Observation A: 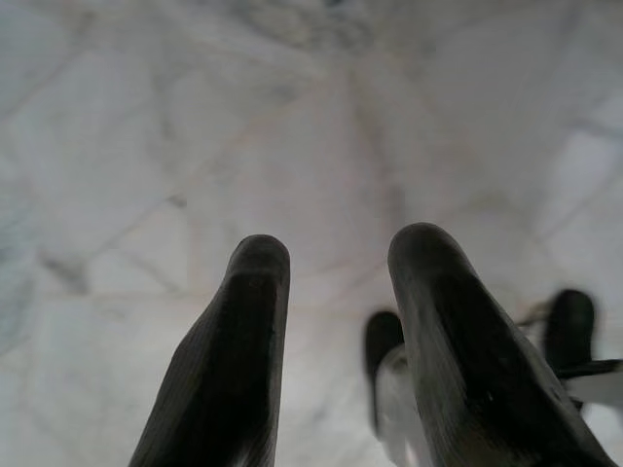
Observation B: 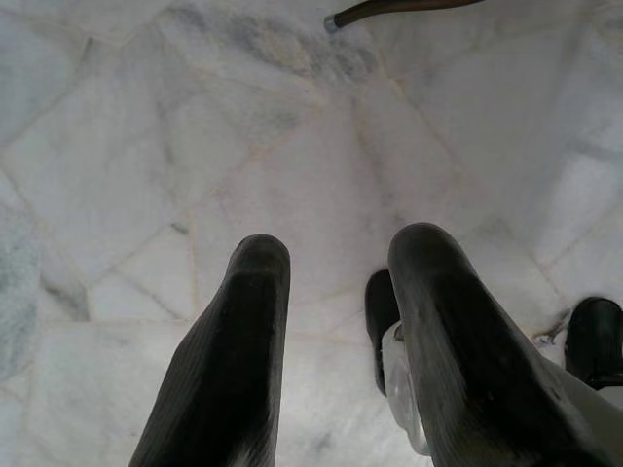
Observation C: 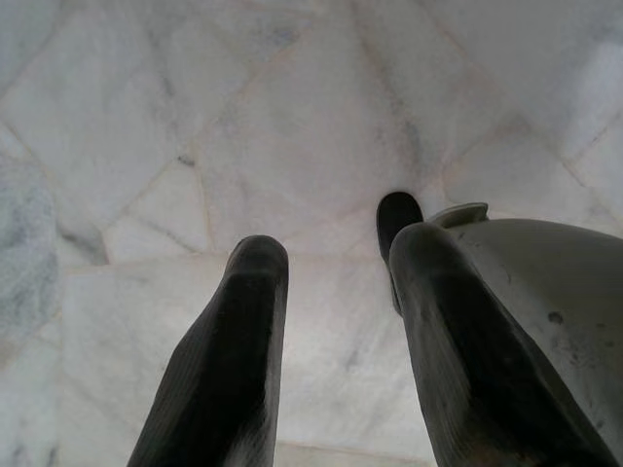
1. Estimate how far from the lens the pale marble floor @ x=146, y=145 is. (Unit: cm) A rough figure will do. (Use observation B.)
66
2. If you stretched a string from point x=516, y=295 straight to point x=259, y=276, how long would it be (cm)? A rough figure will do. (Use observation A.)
62
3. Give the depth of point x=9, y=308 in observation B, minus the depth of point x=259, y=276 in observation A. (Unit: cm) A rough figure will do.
61
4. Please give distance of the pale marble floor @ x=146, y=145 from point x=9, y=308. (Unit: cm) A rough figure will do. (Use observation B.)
37
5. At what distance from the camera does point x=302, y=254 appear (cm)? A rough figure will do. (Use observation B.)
63
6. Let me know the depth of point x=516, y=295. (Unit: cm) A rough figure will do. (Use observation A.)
60
